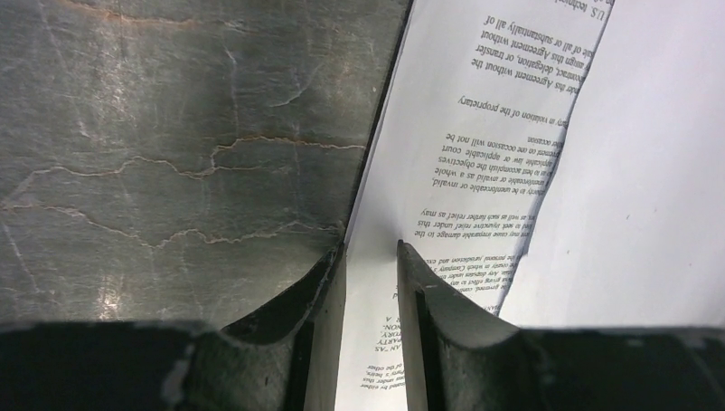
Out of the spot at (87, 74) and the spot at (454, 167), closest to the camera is the spot at (87, 74).
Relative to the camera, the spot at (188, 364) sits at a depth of 32 mm.
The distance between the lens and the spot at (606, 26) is 137 mm.
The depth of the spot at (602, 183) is 176 mm.
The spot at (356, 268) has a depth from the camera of 157 mm.
